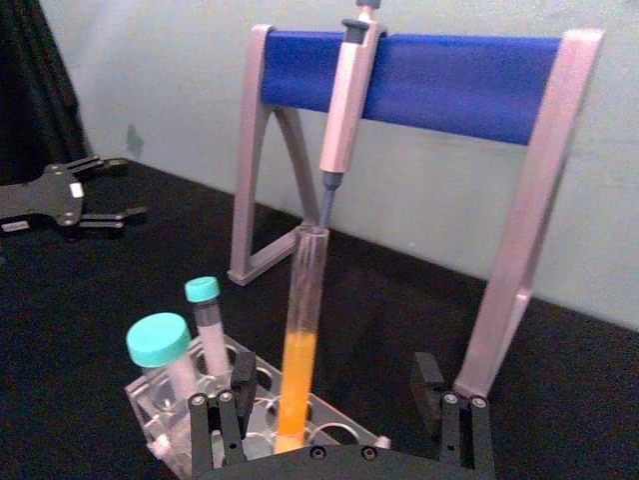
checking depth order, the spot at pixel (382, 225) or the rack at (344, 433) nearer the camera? the rack at (344, 433)
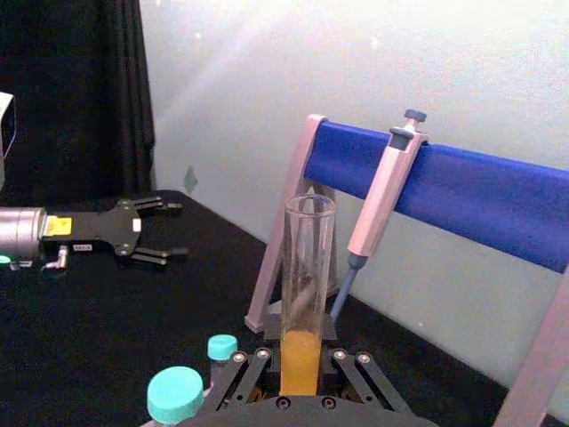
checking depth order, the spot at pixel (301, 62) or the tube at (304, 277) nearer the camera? the tube at (304, 277)
